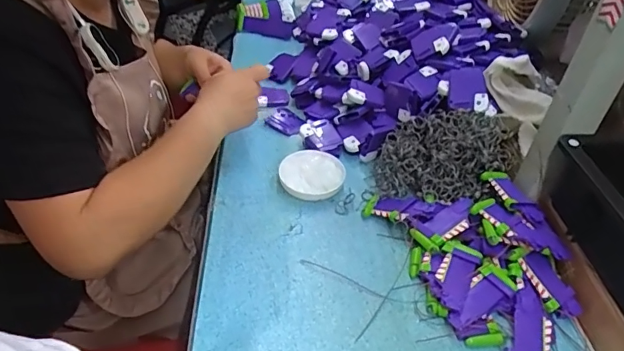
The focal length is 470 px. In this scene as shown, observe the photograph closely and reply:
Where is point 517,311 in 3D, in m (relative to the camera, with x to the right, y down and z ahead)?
(0.222, 0.146, 0.505)

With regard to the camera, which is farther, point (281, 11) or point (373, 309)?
point (281, 11)

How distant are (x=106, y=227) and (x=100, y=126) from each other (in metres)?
0.138

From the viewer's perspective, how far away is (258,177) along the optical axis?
66.4 centimetres

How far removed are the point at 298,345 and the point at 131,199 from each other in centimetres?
23.5

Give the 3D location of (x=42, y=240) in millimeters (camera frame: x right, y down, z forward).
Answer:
(-296, 71, 514)

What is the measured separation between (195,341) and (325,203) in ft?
0.801

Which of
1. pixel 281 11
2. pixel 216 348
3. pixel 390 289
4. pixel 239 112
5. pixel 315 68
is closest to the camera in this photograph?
pixel 216 348

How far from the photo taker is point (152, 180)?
1.721 ft

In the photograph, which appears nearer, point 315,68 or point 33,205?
point 33,205

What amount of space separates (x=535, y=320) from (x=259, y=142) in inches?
17.40

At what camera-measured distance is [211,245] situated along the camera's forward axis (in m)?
0.575

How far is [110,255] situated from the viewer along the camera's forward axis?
1.689ft

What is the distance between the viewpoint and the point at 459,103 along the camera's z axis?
642 millimetres

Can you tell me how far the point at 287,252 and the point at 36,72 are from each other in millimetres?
334

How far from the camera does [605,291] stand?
0.489 metres

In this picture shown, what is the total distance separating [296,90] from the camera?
2.670 ft

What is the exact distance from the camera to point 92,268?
520 millimetres

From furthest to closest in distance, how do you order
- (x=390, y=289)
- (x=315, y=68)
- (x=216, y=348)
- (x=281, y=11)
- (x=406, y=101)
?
1. (x=281, y=11)
2. (x=315, y=68)
3. (x=406, y=101)
4. (x=390, y=289)
5. (x=216, y=348)

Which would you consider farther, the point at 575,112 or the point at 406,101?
the point at 406,101

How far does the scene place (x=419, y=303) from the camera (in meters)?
0.521

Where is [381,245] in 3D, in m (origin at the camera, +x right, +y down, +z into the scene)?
(0.086, 0.087, 0.586)

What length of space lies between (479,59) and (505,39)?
58mm
